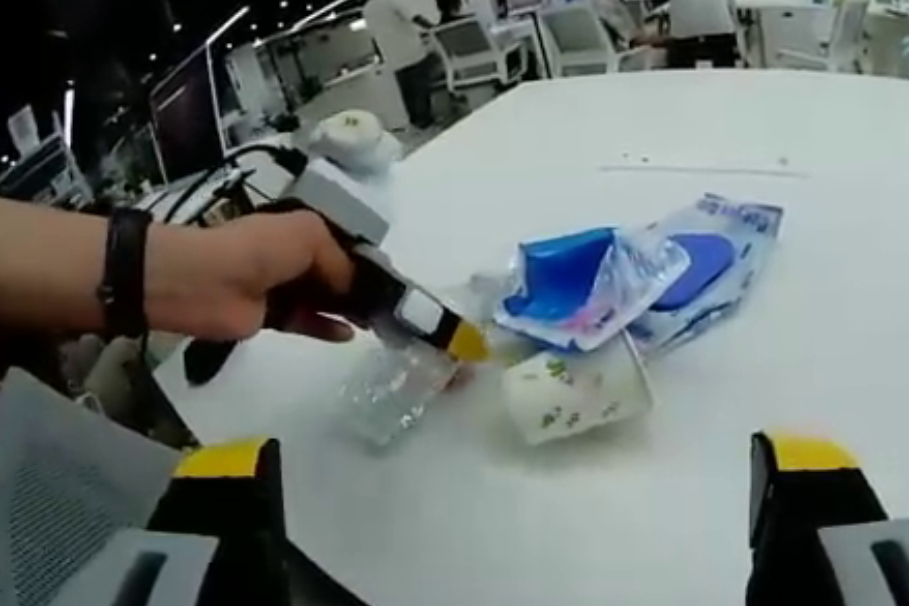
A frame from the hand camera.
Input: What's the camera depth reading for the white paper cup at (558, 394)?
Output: Roughly 9.5 inches.
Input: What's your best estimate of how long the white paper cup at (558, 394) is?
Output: Roughly 3.2 inches.
